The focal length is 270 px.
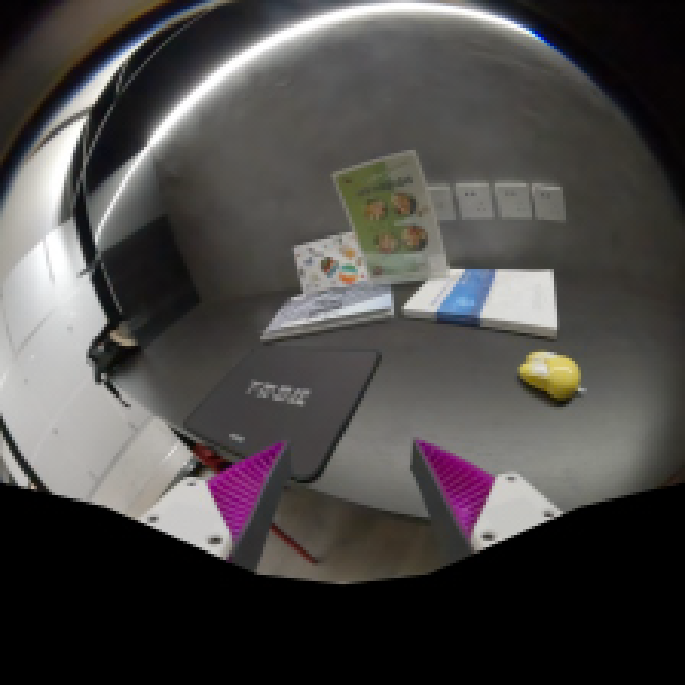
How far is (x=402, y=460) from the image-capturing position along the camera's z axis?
0.875 ft

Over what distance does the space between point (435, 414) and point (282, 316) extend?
18.78 inches

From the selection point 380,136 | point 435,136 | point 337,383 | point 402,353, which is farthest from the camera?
point 380,136

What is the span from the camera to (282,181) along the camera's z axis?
0.688m

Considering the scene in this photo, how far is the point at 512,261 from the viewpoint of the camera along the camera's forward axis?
0.560 meters

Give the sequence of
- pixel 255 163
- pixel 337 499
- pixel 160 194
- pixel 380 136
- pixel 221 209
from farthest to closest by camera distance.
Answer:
pixel 160 194 → pixel 221 209 → pixel 255 163 → pixel 380 136 → pixel 337 499

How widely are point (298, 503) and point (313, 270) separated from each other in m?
1.160

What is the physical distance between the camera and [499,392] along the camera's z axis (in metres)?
0.298

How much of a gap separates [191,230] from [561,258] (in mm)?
1327

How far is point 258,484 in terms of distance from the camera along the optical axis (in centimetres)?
10.8

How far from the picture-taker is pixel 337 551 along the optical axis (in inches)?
36.56

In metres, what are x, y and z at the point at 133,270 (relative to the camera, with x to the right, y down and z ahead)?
(-0.884, -0.299, 0.829)

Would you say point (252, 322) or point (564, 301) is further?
point (252, 322)

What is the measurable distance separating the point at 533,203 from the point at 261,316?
797 mm

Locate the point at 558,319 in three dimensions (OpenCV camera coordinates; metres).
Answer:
(0.398, -0.041, 0.372)

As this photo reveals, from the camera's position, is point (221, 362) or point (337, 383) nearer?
point (337, 383)

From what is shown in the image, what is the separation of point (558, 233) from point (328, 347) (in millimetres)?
629

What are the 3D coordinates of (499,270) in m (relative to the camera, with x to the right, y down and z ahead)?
(0.368, -0.167, 0.534)

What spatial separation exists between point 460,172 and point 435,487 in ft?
2.149

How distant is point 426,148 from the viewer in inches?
19.39

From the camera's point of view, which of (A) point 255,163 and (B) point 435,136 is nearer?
(B) point 435,136

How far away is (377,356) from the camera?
432mm

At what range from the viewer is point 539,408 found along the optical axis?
0.253m
